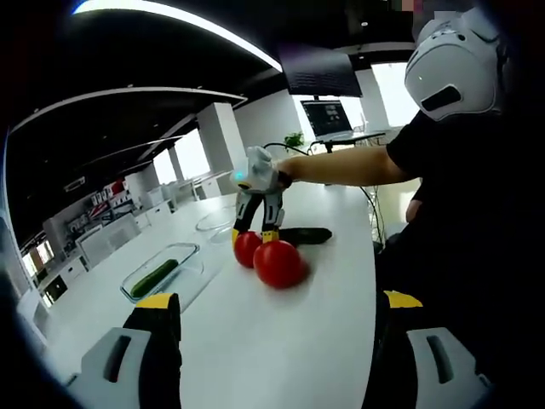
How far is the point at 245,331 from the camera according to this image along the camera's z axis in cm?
19.1

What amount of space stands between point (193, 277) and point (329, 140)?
79.6cm

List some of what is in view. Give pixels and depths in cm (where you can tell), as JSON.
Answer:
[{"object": "round glass bowl", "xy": [216, 223]}, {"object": "clear rectangular glass dish", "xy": [164, 273]}, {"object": "monitor", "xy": [327, 117], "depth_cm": 91.2}, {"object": "round red tomato", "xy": [246, 248], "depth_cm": 31.4}, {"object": "dark cucumber", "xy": [305, 236], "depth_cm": 34.5}, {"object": "long white table", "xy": [306, 332], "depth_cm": 17.0}]

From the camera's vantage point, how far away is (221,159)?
13.555 ft

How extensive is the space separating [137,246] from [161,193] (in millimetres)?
1992

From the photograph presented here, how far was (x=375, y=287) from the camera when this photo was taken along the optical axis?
198 millimetres

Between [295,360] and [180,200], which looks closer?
[295,360]

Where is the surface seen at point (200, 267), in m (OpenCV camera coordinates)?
(-0.180, 0.140, 0.369)

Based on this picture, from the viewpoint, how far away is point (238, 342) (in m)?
0.17

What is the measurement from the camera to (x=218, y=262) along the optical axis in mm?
375

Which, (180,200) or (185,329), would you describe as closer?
(185,329)

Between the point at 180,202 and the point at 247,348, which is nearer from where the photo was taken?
the point at 247,348

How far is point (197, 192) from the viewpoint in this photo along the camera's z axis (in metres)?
2.93

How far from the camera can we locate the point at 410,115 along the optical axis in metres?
3.15

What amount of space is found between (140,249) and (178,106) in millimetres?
4131

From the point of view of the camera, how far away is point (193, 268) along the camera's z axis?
370mm

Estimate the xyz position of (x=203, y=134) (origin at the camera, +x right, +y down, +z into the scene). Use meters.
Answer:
(-1.924, -1.877, 4.076)

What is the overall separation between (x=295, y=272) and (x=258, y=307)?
0.07m
